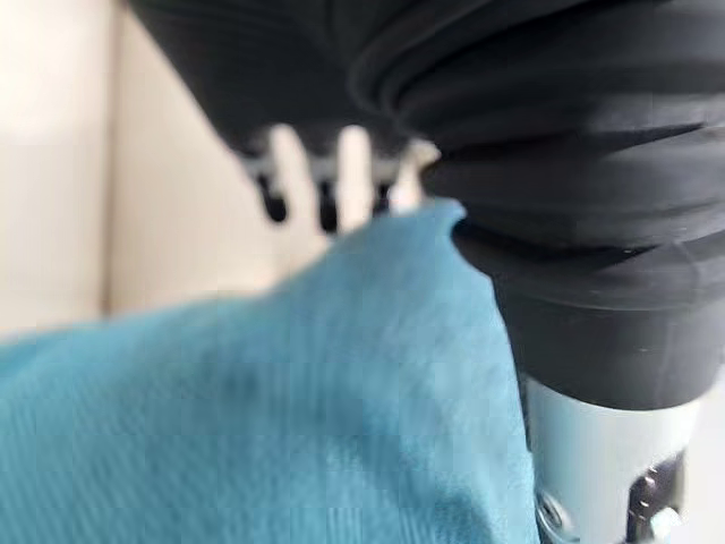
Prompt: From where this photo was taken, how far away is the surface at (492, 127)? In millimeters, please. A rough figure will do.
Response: 65 mm

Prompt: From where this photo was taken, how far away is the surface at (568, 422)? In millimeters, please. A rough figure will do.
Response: 97 mm

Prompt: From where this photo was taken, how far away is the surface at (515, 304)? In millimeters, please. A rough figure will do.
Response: 91 mm

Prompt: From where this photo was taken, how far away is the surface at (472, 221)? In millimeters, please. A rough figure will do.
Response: 85 mm

